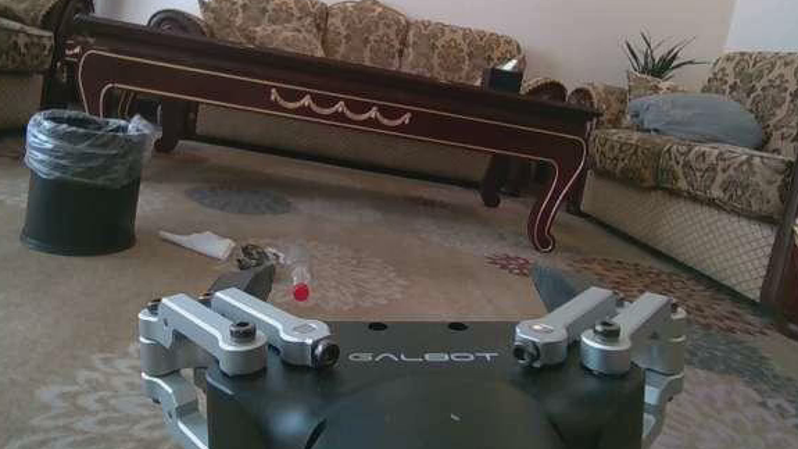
Judging from the image, the black trash bin is about 12.2 inches long.
Looking at the dark-brown table and the red cap, what sits nearer the lens is the red cap.
The camera's distance to the black trash bin comes out to 42.7 inches.
